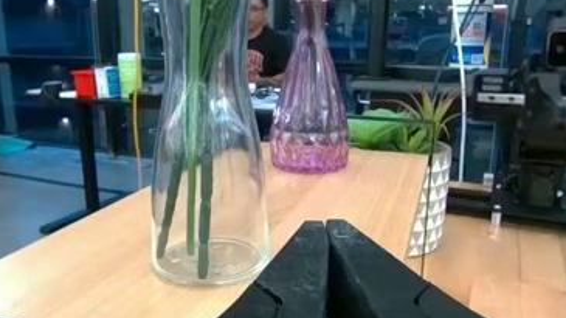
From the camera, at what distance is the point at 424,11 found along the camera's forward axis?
3.174 m

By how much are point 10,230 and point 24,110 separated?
1970mm

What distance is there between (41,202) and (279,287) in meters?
3.559

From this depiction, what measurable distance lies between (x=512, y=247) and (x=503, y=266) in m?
0.065

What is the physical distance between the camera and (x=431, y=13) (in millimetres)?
3161

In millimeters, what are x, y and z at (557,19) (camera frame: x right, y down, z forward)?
(294, -150, 547)

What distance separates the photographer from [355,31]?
11.241 ft

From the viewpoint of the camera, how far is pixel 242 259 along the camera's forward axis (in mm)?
242

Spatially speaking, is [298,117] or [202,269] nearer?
[202,269]

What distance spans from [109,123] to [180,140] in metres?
3.948

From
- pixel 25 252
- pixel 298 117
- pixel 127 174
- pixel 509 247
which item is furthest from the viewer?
pixel 127 174

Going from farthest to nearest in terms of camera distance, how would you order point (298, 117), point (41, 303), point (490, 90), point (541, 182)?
point (541, 182), point (490, 90), point (298, 117), point (41, 303)

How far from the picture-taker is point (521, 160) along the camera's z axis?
708mm

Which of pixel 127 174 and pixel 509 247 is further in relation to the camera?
pixel 127 174

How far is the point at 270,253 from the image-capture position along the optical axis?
0.884ft

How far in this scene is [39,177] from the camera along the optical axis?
12.211ft

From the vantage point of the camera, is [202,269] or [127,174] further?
[127,174]

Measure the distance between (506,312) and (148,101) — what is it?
206.9 cm

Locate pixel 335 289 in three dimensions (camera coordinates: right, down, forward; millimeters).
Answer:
(9, 23, 90)

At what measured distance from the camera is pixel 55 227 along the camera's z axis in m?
2.847

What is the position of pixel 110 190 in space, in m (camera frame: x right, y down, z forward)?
(-1.161, 0.208, 3.329)

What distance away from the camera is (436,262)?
59.3 centimetres

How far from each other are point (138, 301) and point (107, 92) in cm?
236.1
